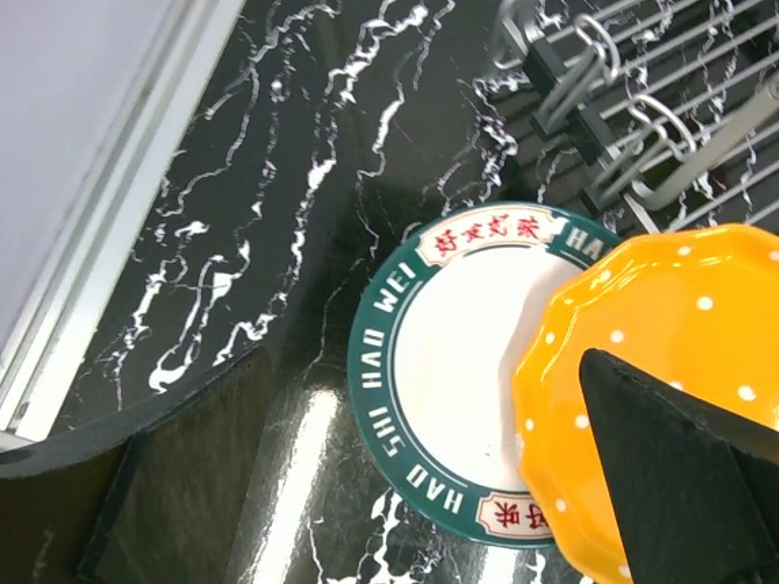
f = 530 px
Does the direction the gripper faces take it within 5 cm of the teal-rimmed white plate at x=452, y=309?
nope

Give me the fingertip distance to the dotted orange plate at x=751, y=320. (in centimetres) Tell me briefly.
Right now, the dotted orange plate at x=751, y=320 is 20.4 cm from the gripper tips.

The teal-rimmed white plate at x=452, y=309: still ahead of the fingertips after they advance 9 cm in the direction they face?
yep

